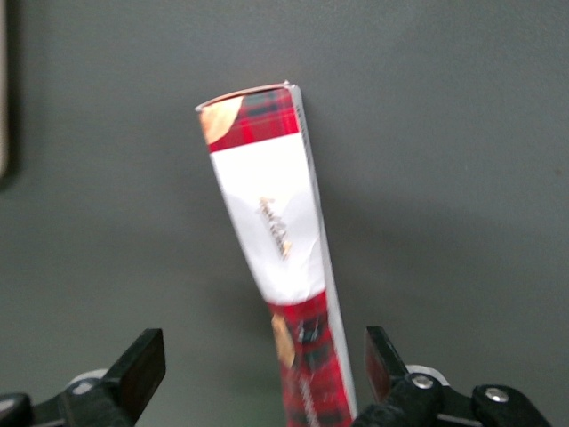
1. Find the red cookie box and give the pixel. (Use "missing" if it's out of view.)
(276, 259)
